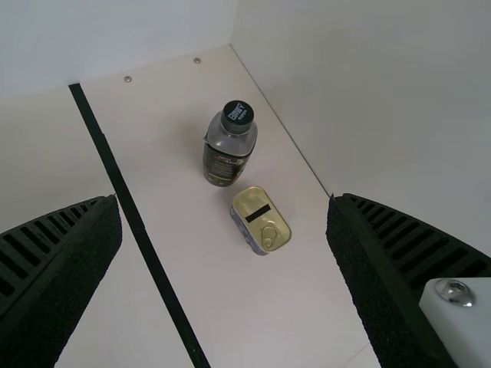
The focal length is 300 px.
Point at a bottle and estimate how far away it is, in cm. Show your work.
Location: (231, 136)
Endpoints: (207, 132), (250, 153)
Apparent size = √((250 - 207)² + (153 - 132)²) = 48 px
Physical size ≈ 6.3 cm
Distance from the camera = focal length × physical size / apparent size = 300 × 6.3 / 48 = 39.4 cm
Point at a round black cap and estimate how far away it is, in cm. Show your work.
Location: (238, 114)
Endpoints: (231, 132), (243, 102)
Apparent size = √((243 - 231)² + (132 - 102)²) = 32 px
Physical size ≈ 4.2 cm
Distance from the camera = focal length × physical size / apparent size = 300 × 4.2 / 32 = 39.4 cm
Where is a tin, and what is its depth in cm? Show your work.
Location: (265, 230)
Endpoints: (239, 192), (277, 248)
Apparent size = √((277 - 239)² + (248 - 192)²) = 68 px
Physical size ≈ 9.9 cm
Distance from the camera = focal length × physical size / apparent size = 300 × 9.9 / 68 = 43.7 cm
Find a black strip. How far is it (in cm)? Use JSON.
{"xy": [126, 202], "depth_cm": 46.2}
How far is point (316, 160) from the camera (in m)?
0.536
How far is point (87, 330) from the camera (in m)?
0.387
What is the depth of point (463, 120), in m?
0.305
